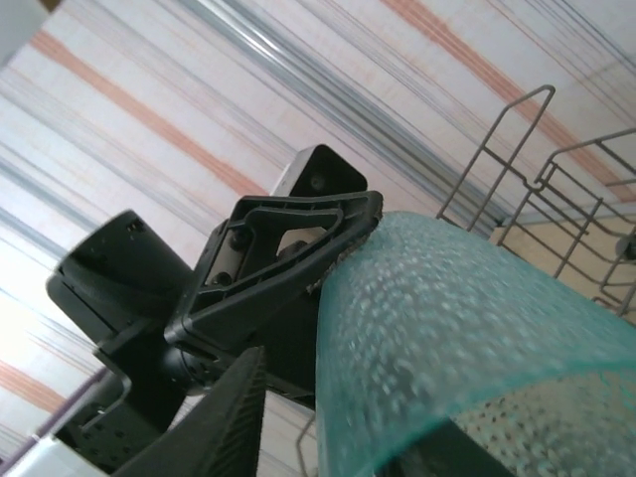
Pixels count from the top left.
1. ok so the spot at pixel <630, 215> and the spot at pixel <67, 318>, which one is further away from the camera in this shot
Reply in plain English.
Between the spot at pixel <630, 215> and the spot at pixel <67, 318>, the object deeper in the scene is the spot at pixel <67, 318>.
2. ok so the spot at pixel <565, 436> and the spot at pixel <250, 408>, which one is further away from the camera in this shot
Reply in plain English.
Between the spot at pixel <565, 436> and the spot at pixel <250, 408>, the object deeper in the scene is the spot at pixel <565, 436>.
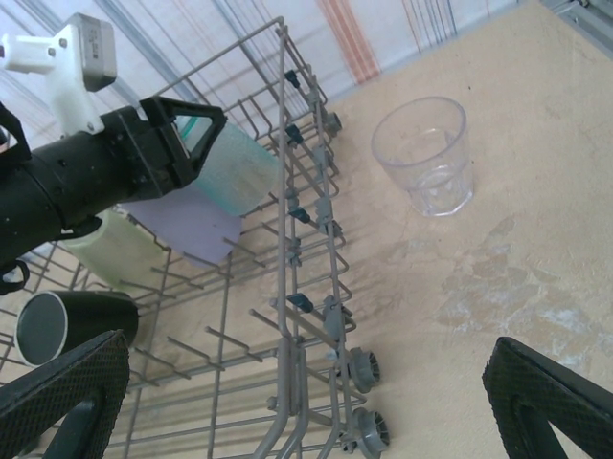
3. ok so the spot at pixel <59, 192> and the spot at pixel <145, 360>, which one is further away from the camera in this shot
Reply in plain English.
Between the spot at pixel <59, 192> and the spot at pixel <145, 360>, the object deeper in the scene is the spot at pixel <145, 360>.
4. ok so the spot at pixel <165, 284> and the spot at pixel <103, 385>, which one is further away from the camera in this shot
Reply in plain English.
Between the spot at pixel <165, 284> and the spot at pixel <103, 385>, the object deeper in the scene is the spot at pixel <165, 284>.
